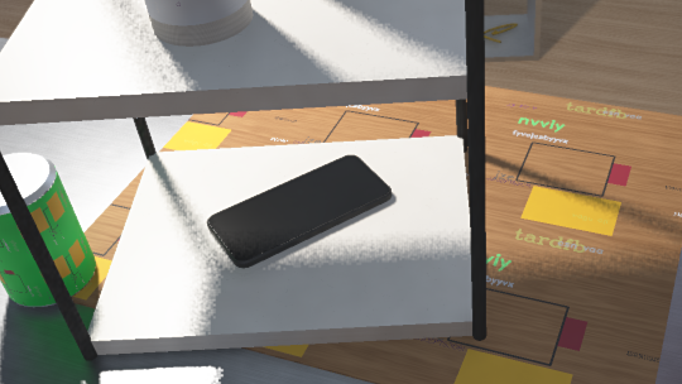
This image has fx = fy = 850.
- How much larger is the depth of pixel (x=358, y=239) than that of pixel (x=443, y=57)?
A. 4.3 inches
B. 1.2 inches
C. 8.2 inches
D. 2.2 inches
- C
- Determine whether the phone at (x=297, y=210) is positioned at a distance of less than 13 inches from the camera.
A. Yes
B. No
- B
- What is the distance between pixel (x=373, y=297) and the can at (x=8, y=238), measured point to point?
A. 11.1 inches
B. 5.6 inches
- A
- What's the camera's distance to the can at (x=8, y=238)?
A. 125.7 inches
B. 26.7 inches
C. 57.9 inches
- B
- Depth check: which is nearer the camera, pixel (x=28, y=190) or pixel (x=352, y=54)?
A. pixel (x=28, y=190)
B. pixel (x=352, y=54)
- B
- What distance separates pixel (x=440, y=71) from the camera?
A. 19.9 inches
B. 29.5 inches
- A
